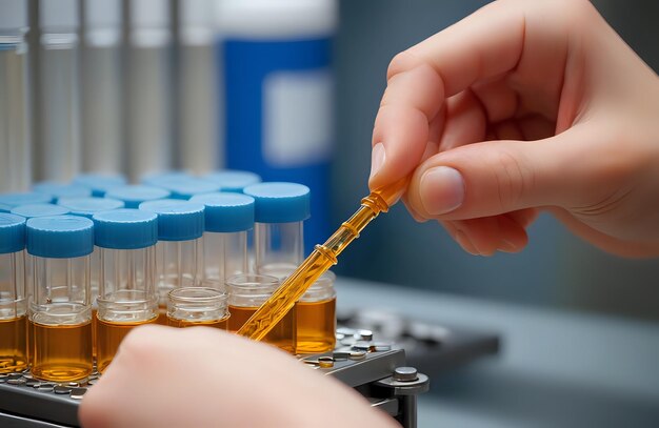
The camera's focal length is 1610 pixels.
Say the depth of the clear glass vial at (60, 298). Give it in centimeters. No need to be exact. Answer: I'd estimate 50 centimeters.
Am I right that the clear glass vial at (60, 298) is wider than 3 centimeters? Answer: no
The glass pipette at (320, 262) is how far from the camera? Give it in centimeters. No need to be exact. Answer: Maybe 49 centimeters.
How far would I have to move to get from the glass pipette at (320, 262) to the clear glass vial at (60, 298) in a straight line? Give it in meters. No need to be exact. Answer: Best guess: 0.08 meters.
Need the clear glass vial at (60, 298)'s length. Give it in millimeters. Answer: Estimated 48 millimeters.
